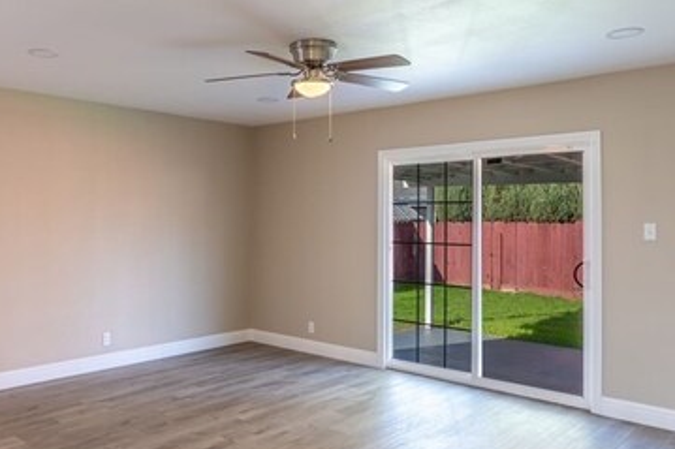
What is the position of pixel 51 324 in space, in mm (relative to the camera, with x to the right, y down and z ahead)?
(-2695, 939, 5053)

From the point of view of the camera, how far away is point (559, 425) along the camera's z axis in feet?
14.8

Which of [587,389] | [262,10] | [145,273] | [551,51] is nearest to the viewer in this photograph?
[262,10]

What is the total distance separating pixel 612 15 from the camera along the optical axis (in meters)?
3.45

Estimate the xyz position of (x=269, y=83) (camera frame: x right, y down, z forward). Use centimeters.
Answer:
(-59, -118, 472)

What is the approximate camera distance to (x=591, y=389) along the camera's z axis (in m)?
4.89

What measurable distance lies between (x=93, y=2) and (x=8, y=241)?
110 inches

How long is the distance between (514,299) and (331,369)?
73.6 inches

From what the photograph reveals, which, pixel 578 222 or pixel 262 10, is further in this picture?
pixel 578 222

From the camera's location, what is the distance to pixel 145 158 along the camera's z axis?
5.84 meters

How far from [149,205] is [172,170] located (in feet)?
1.61

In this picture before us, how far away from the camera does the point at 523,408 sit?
16.0ft

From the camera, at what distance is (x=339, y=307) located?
20.8 ft

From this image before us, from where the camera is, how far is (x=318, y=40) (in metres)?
3.61

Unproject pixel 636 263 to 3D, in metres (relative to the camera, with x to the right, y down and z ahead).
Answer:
(2.21, 0.29, 4.71)

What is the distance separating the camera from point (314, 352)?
6.51m

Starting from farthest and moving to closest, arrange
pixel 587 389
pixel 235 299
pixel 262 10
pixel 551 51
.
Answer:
pixel 235 299, pixel 587 389, pixel 551 51, pixel 262 10

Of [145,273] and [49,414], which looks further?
[145,273]

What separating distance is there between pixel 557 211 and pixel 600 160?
547 millimetres

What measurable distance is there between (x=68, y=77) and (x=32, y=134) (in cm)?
83

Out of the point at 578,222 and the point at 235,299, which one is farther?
the point at 235,299

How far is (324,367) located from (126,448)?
2.63 meters

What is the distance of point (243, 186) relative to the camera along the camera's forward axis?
22.9 feet
